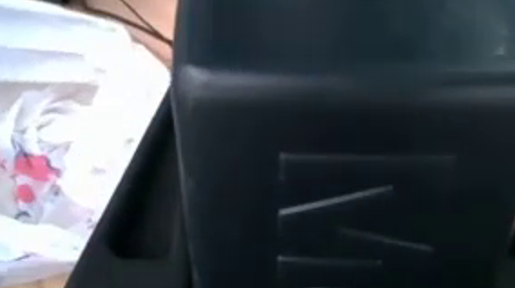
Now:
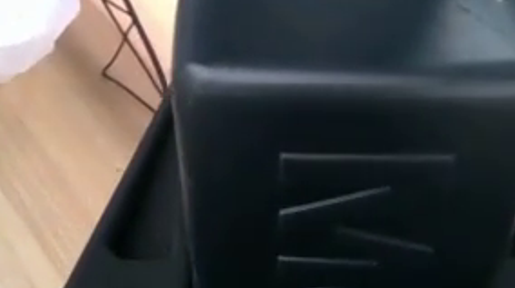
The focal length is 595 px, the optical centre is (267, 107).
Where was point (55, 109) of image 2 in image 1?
hidden
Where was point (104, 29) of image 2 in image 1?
hidden
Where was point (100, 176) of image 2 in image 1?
hidden
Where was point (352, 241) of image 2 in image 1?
on the gripper
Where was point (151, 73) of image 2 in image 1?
hidden
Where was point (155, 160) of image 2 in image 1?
on the gripper
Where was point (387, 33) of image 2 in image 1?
on the gripper
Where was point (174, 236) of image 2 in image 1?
on the gripper
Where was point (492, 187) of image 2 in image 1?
on the gripper
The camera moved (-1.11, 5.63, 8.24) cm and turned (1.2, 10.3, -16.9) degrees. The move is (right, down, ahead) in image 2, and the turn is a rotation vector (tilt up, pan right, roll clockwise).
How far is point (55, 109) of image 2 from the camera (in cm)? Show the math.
In image 1: hidden, so can't triangulate
Depth by eye ≈ 40.8 cm
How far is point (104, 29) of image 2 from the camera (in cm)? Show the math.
In image 1: hidden, so can't triangulate
Depth by eye ≈ 59.0 cm
